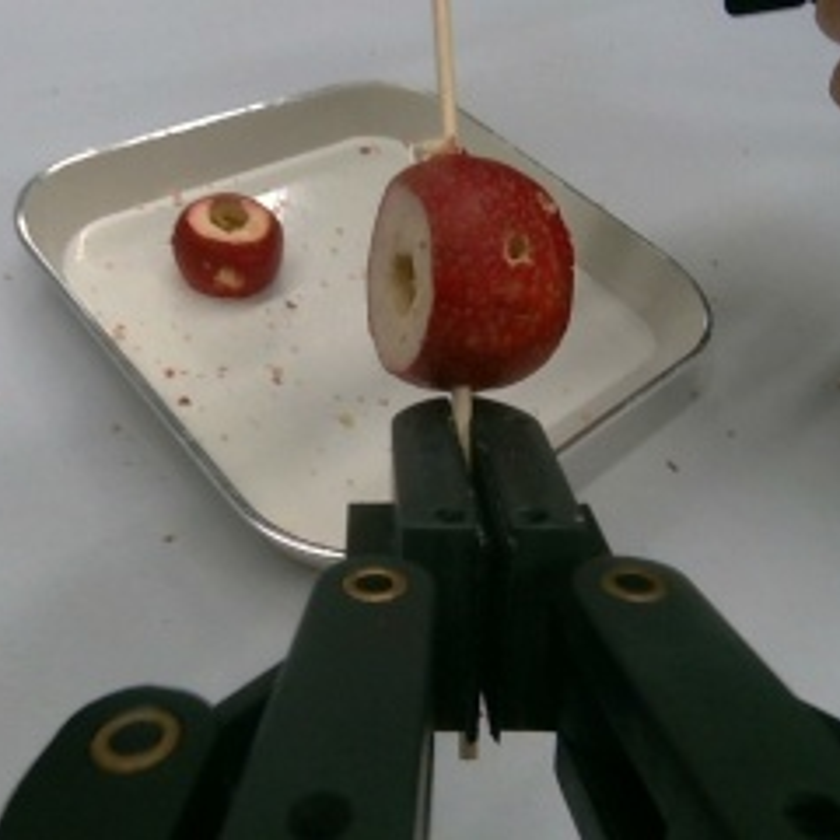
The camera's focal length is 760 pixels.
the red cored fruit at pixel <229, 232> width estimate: 0.028 m
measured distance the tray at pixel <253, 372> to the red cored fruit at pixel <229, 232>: 0.038 m
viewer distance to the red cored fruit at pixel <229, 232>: 0.198 m
